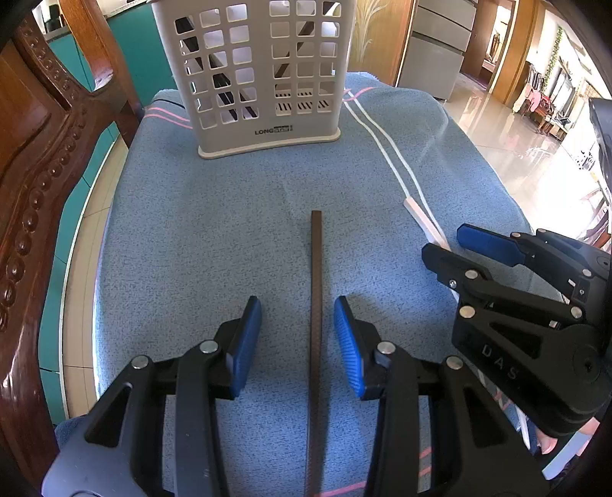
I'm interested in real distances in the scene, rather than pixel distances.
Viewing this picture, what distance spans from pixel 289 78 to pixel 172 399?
8.85 inches

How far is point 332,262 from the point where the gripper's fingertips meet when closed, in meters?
0.035

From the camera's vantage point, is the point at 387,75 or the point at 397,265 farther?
the point at 387,75

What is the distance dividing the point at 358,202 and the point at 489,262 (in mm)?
117

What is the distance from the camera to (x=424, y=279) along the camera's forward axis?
13.3cm

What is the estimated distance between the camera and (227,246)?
0.479 ft

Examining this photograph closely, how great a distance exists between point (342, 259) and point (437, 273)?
0.198 ft

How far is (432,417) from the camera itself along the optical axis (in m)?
0.056

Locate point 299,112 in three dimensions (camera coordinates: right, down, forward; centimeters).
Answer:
(0.3, -11.3, 17.4)

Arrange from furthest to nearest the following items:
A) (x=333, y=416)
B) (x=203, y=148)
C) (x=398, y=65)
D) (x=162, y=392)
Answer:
(x=398, y=65) → (x=203, y=148) → (x=333, y=416) → (x=162, y=392)

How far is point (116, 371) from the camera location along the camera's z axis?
88 mm

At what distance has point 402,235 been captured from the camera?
0.151 m

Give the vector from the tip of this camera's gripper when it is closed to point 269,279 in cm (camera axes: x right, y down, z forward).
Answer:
(-1.5, -1.6, 0.5)

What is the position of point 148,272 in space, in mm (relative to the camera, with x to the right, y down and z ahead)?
(-93, 16, 128)

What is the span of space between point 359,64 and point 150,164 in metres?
1.171

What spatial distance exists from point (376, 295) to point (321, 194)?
3.26 inches

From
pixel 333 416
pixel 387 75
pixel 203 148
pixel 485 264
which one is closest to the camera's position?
pixel 333 416

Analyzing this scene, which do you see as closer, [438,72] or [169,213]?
[169,213]

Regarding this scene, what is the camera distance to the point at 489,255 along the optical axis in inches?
4.75

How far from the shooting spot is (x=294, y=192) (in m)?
0.170

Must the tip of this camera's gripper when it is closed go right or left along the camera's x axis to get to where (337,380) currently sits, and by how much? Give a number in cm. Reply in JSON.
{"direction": "right", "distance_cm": 2.1}

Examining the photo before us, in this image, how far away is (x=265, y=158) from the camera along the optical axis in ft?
0.626

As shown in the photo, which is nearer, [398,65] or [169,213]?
[169,213]

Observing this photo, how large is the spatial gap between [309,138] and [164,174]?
13.3cm

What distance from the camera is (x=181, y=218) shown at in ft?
0.516

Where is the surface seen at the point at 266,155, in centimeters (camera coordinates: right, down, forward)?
(-2.6, -8.1, 19.3)

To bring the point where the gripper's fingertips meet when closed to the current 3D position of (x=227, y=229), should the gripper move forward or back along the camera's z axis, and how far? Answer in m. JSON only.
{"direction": "forward", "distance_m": 0.022}
